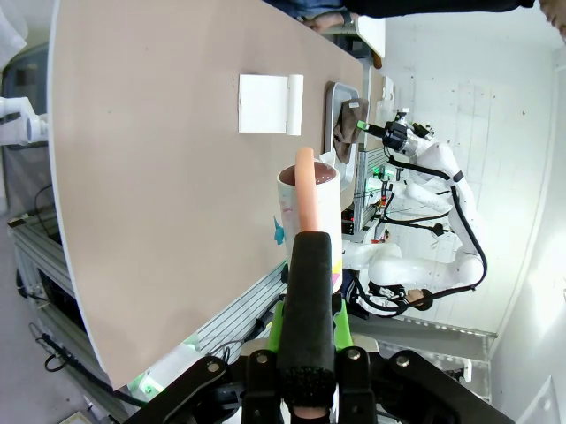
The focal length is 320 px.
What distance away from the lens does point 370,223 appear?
8.579 feet

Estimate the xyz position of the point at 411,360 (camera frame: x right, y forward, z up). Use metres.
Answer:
(0.041, 0.091, -0.047)

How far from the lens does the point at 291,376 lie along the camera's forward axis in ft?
0.299

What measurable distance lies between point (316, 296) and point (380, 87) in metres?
2.493

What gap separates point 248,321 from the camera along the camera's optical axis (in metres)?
0.992

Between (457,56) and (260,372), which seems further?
(457,56)

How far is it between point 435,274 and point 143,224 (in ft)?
3.142

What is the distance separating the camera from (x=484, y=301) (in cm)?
360.4

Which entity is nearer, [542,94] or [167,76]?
[167,76]

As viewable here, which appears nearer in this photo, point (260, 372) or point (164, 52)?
point (260, 372)

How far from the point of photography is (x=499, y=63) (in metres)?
2.756

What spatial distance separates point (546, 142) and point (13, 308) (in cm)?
460.1

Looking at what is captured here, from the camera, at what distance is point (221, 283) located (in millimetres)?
588

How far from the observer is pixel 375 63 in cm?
327.8

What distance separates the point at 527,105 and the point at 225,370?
160.40 inches

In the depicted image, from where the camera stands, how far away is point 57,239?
2.787ft

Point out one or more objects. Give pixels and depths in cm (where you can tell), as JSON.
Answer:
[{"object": "white mug", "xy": [328, 217]}, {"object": "table", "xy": [160, 177], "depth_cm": 41.4}]

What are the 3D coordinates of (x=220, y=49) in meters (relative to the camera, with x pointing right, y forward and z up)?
(-0.101, 0.462, 0.270)
